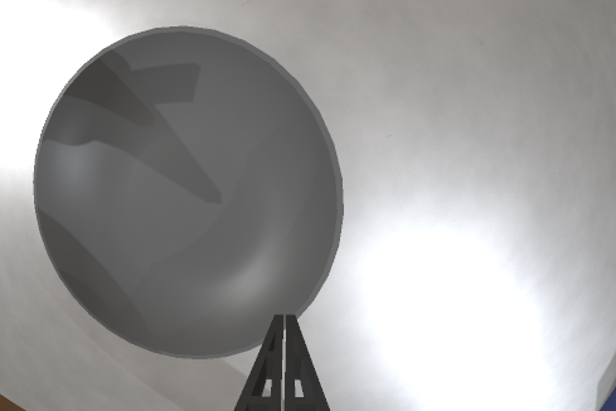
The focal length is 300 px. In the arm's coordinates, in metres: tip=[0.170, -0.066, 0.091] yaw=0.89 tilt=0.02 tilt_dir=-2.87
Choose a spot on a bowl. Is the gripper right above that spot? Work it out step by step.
Bowl: at (188, 192)
Where the gripper would land: (287, 271)
Error right in the image ≈ -0.060 m
Error up in the image ≈ 0.040 m
Image right, in the arm's axes = (cos(yaw), sin(yaw)) = (cos(0.89), sin(0.89)) = (0.629, 0.777)
Image up, in the arm's axes = (-sin(yaw), cos(yaw)) = (-0.777, 0.629)
Move = error right × image right + error up × image up = -0.060 × (0.629, 0.777) + 0.040 × (-0.777, 0.629) = (-0.069, -0.021) m
Goal = tip + move = (0.170, -0.066) + (-0.069, -0.021) = (0.101, -0.087) m
Distance to move = √((-0.069)² + (-0.021)²) = 0.072 m
Lined up (within 0.02 m)? 0.072 ≥ 0.02, so no
